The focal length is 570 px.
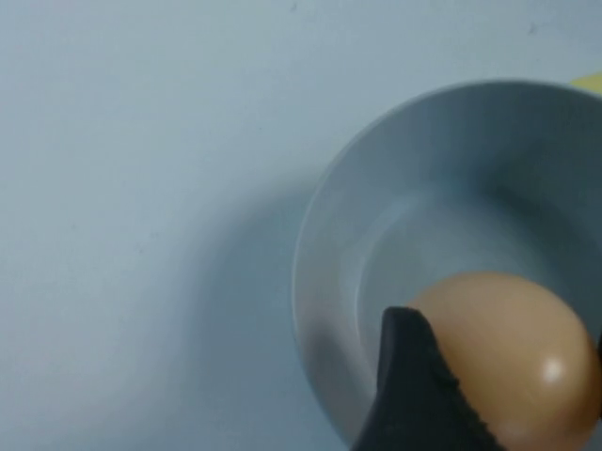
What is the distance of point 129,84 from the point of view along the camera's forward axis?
0.281 m

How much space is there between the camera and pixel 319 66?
26.4 cm

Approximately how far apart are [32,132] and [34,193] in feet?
0.110

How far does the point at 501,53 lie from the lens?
0.248 meters

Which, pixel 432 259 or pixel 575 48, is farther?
pixel 575 48

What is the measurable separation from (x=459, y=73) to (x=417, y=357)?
186mm

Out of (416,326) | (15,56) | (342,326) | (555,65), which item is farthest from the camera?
(15,56)

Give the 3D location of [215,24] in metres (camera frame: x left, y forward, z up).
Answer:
(0.043, 0.286, 0.103)

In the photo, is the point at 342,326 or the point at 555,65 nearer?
the point at 342,326

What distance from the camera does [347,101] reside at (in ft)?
0.833

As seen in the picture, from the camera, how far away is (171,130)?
0.267 m

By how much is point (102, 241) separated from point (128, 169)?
3.6 cm

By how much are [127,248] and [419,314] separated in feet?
0.550

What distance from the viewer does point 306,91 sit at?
260 millimetres

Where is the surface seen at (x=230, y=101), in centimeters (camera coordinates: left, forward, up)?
(3.4, 26.7, 6.0)

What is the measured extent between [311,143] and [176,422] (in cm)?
12.6

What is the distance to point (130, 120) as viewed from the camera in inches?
10.73

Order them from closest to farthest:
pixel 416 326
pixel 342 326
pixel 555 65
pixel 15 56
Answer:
pixel 416 326
pixel 342 326
pixel 555 65
pixel 15 56

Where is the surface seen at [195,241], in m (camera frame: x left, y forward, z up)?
(0.046, 0.243, -0.005)

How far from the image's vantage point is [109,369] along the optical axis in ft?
0.752

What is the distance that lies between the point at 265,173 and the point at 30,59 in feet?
0.483

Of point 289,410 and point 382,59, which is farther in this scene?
point 382,59

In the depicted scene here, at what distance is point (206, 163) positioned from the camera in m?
0.257
